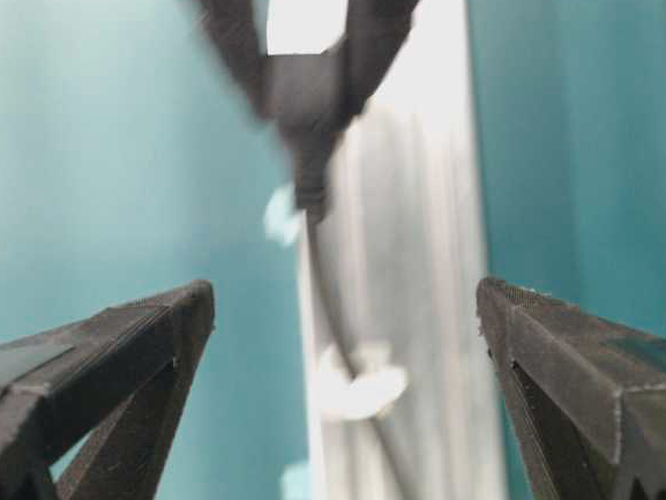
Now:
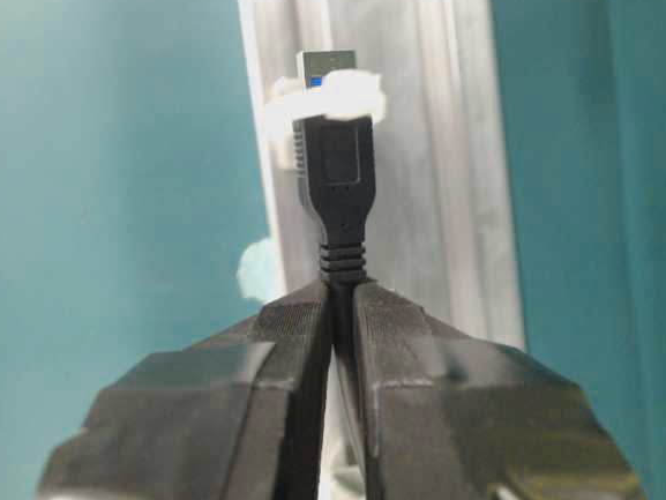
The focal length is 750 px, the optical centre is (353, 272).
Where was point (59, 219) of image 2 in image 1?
[125, 171]
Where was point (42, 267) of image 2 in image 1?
[108, 206]
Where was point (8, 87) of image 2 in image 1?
[99, 73]
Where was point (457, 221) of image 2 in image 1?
[426, 177]
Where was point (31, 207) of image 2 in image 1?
[106, 161]
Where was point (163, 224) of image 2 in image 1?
[203, 179]
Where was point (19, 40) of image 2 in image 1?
[110, 42]
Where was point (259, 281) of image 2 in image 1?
[273, 227]
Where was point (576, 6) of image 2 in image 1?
[523, 37]
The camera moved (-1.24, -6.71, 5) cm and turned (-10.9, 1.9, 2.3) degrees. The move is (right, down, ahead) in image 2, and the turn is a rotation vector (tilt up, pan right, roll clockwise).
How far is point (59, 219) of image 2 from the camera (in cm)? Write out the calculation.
Match in image 1: (125, 171)
Lens distortion: small
Corrected for the turn = (125, 171) rotated by (10.9, -1.9, -2.3) degrees = (80, 29)
Disparity in y = 29 - 219 = -190 px
Pixels from centre = 29 - 272 = -243 px
Depth = (focal length * move down - pixels from centre * move ahead) / disparity = (750 * (-6.71) - (-243) * 5) / (-190) = (-5032.5 - (-1215)) / (-190) = -3817.5 / (-190) = 20.1 cm
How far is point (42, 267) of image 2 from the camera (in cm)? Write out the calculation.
Match in image 1: (108, 206)
Lens distortion: small
Corrected for the turn = (108, 206) rotated by (10.9, -1.9, -2.3) degrees = (65, 67)
Disparity in y = 67 - 267 = -200 px
Pixels from centre = 67 - 272 = -205 px
Depth = (focal length * move down - pixels from centre * move ahead) / disparity = (750 * (-6.71) - (-205) * 5) / (-200) = (-5032.5 - (-1025)) / (-200) = -4007.5 / (-200) = 20.0 cm
